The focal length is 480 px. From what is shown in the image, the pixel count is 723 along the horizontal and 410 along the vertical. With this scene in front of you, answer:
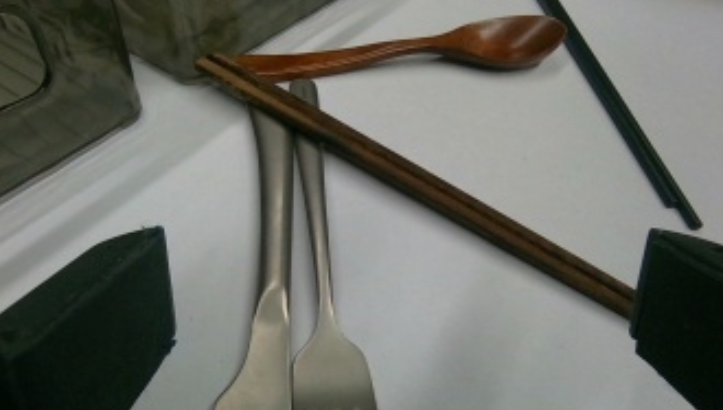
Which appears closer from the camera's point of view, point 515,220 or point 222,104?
point 515,220

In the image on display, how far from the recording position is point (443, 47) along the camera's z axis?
250mm

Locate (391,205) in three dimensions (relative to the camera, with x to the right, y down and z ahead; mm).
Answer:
(12, 0, 189)

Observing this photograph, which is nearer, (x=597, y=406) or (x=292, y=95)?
(x=597, y=406)

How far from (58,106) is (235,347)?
0.109 m

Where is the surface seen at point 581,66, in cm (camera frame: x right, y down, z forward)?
(12.6, -7.9, 27.3)

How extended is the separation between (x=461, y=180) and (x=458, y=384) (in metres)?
0.088

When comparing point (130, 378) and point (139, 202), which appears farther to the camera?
point (139, 202)

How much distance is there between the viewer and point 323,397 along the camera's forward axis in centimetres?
13.3

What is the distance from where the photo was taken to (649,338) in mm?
81

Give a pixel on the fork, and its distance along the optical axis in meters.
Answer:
(331,386), 0.137 meters

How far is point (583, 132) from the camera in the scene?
9.26 inches

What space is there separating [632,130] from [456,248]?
0.410 ft

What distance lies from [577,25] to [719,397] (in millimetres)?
295

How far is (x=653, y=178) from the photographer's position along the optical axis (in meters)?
0.215

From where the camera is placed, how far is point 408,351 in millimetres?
149

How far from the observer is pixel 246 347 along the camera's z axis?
5.67 inches

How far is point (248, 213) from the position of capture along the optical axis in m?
0.178
